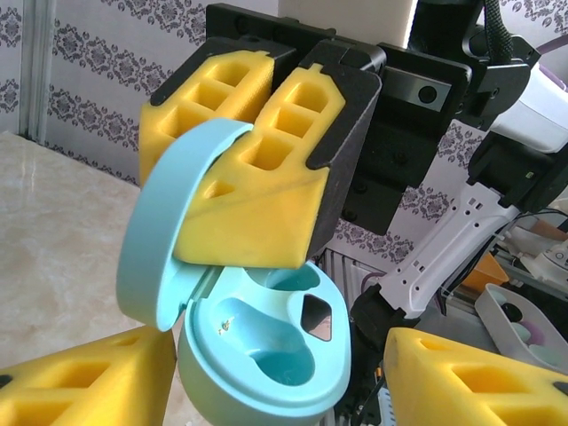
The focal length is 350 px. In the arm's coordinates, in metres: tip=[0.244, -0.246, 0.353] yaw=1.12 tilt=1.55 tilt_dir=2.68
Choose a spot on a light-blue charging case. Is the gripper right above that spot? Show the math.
Light-blue charging case: at (253, 368)
Going straight down, the gripper lands at: (281, 343)
Offset right in the picture ≈ -0.011 m
Offset up in the picture ≈ -0.021 m
Picture right, in the arm's axes = (cos(yaw), sin(yaw)) = (cos(1.12), sin(1.12)) = (0.436, 0.900)
Picture up, in the arm's axes = (-sin(yaw), cos(yaw)) = (-0.900, 0.436)
Move = offset right × picture right + offset up × picture up = -0.011 × (0.436, 0.900) + (-0.021) × (-0.900, 0.436) = (0.014, -0.019) m
Target = tip + move = (0.244, -0.246) + (0.014, -0.019) = (0.258, -0.265) m
Length of the move = √(0.014² + (-0.019)²) = 0.024 m
Lined up (within 0.02 m)? 0.024 ≥ 0.02, so no
